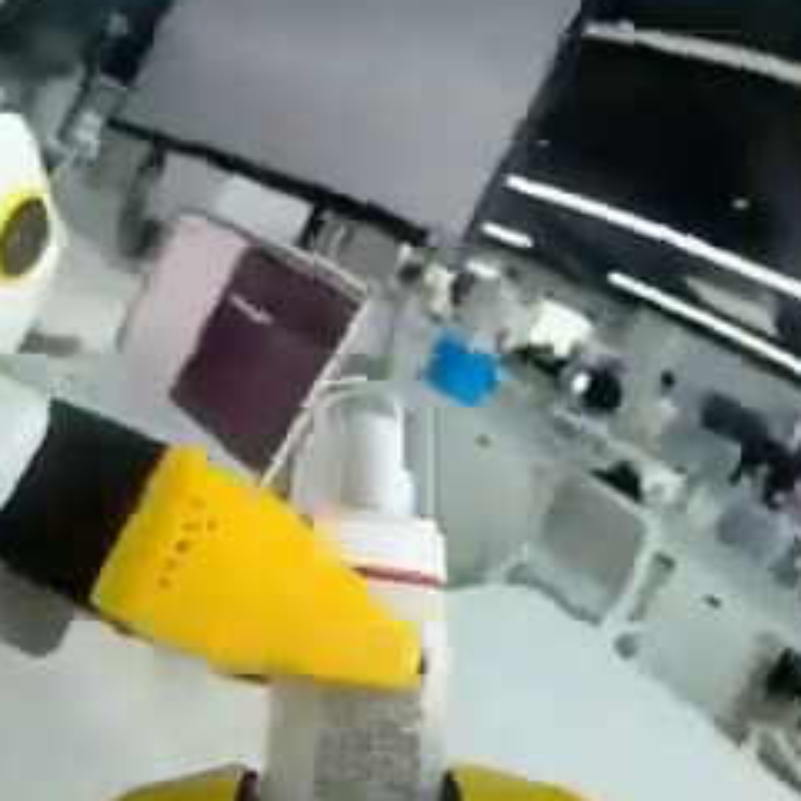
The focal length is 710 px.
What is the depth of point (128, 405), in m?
0.78
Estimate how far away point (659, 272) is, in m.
4.60
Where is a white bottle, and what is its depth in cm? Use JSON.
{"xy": [348, 795], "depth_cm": 10.2}
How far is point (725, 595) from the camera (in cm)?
221.0
